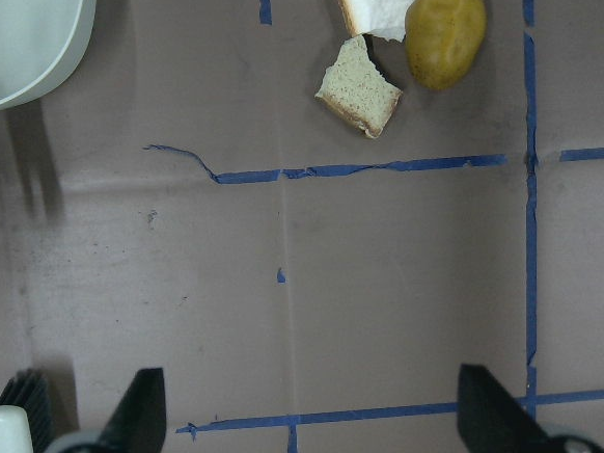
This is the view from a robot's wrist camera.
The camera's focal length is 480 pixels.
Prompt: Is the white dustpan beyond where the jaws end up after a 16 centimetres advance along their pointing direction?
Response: yes

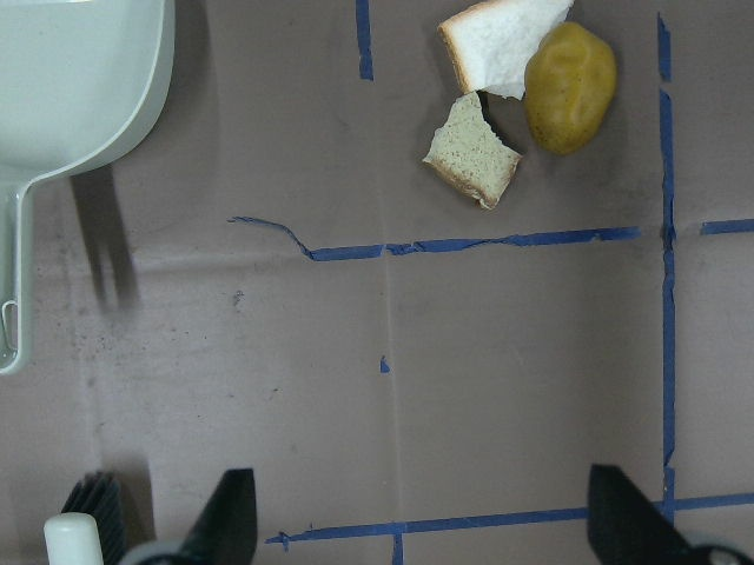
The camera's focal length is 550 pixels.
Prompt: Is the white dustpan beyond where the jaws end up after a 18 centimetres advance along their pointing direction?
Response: yes

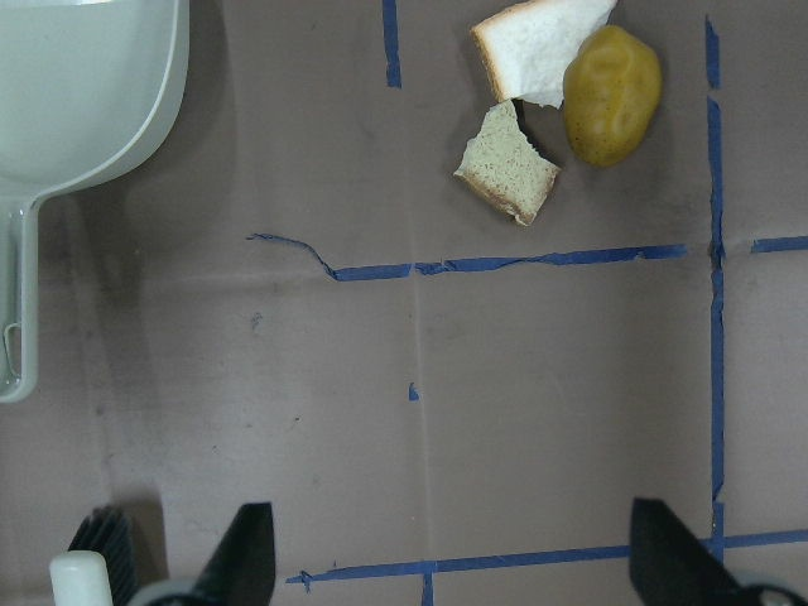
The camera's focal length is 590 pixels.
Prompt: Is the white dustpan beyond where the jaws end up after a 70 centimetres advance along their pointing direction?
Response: no

